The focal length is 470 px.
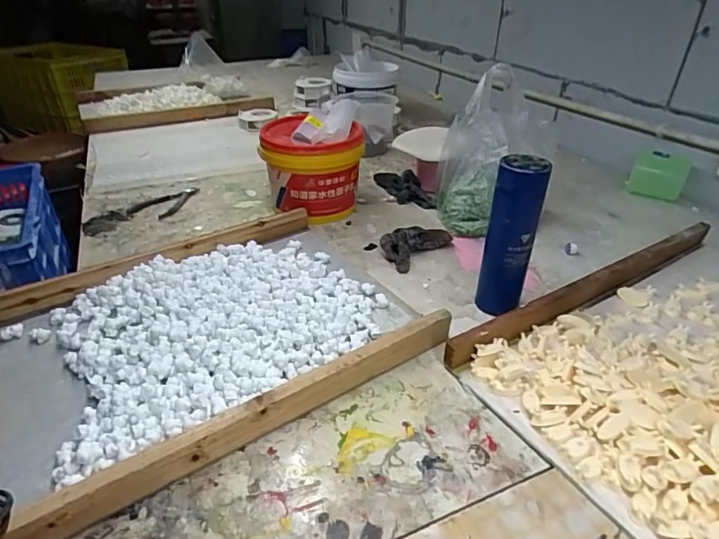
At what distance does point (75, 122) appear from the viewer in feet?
6.683

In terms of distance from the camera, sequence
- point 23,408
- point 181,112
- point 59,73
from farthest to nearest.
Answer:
point 59,73 → point 181,112 → point 23,408

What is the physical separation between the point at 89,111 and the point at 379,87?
3.025 ft

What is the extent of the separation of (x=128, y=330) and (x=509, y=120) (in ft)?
2.455

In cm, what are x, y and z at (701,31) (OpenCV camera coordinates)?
(68.9, -48.0, 95.4)

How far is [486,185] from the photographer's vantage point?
895 mm

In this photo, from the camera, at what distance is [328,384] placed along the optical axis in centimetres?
53.0

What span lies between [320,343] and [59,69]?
209.4cm

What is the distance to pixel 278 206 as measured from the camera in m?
0.927

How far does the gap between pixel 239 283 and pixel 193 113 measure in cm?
89.5

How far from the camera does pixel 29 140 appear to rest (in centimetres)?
212.2

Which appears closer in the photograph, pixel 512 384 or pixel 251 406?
pixel 251 406

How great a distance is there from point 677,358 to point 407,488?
383 mm

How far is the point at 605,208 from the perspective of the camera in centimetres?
101.1

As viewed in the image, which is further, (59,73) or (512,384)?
(59,73)

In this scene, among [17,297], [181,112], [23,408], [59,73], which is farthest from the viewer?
[59,73]

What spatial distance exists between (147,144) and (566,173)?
3.533ft

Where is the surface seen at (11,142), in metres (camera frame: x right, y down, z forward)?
(-1.611, -0.590, 2.134)

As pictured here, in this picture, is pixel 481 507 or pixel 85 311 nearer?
pixel 481 507

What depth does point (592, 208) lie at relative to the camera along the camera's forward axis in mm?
1006

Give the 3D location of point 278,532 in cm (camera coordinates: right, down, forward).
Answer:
(-7.4, 24.1, 42.6)

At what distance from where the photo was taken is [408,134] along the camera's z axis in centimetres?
103.4

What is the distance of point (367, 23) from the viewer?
6.552ft
